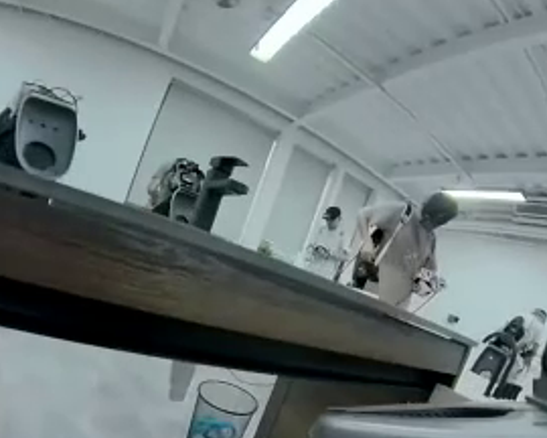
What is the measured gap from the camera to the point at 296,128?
4.410 metres

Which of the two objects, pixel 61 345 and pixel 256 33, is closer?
pixel 61 345

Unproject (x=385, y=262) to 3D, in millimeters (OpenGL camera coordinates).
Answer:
(681, -243, -1798)

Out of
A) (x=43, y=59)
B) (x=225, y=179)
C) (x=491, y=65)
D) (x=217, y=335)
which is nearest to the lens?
(x=217, y=335)

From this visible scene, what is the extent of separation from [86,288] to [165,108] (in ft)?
13.192

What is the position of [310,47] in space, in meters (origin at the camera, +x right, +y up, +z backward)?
(0.376, 1.718, -3.029)

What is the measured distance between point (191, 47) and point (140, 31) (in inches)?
23.82

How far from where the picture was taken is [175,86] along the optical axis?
377.6 centimetres

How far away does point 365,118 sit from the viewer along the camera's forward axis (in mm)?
3913

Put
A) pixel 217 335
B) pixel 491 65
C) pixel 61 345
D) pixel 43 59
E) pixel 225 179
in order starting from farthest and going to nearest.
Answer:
pixel 43 59 > pixel 491 65 > pixel 61 345 > pixel 225 179 > pixel 217 335

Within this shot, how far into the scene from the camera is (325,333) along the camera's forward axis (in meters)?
0.275

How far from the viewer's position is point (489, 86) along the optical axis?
2468 millimetres

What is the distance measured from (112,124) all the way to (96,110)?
24.8cm

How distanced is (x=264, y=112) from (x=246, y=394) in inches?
150.88

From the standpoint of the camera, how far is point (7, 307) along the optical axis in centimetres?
15.4

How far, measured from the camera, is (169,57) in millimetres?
3644

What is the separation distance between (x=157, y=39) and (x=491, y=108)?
3.549m

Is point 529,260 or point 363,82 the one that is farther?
point 529,260

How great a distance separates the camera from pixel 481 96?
8.664 feet

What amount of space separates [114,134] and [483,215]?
5.298 metres

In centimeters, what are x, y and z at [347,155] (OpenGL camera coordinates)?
(109.9, 97.6, -468.1)

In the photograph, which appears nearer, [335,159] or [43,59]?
[43,59]

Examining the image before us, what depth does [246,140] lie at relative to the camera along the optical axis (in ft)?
13.846
